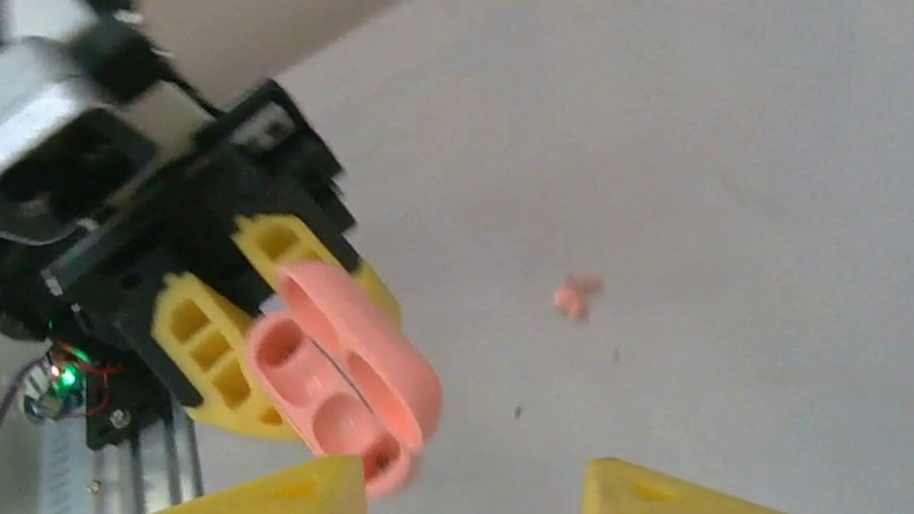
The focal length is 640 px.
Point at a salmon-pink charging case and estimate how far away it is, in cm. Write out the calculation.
Location: (332, 361)
Endpoints: (287, 310), (414, 456)
Apparent span = sqrt((414 - 287)^2 + (456 - 310)^2) = 194 px
Actual span ≈ 5.4 cm
Depth = focal length * actual span / apparent span = 640 * 5.4 / 194 = 17.8 cm
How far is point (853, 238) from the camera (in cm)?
37.2
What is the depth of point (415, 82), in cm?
60.1
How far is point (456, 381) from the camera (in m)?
0.41
